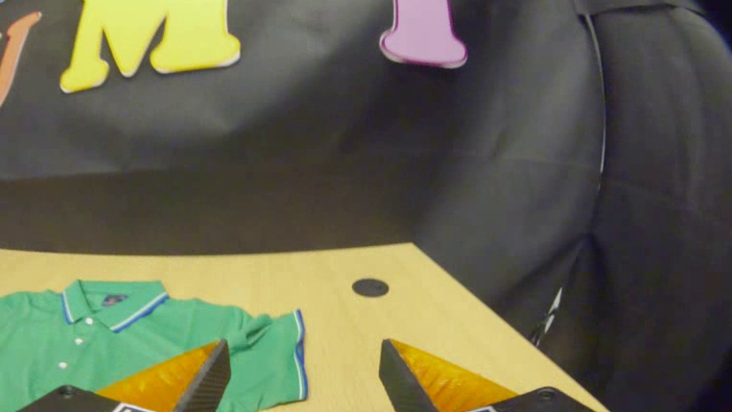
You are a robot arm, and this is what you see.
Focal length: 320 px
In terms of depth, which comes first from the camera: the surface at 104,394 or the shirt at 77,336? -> The surface at 104,394.
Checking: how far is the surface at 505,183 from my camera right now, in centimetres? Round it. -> Around 54 centimetres.
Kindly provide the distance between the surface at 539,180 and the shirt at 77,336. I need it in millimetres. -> Around 790 millimetres.
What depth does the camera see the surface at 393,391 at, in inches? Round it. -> Around 5 inches.
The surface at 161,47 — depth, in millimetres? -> Around 344 millimetres.
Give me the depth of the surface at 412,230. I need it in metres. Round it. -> Around 0.60 metres.
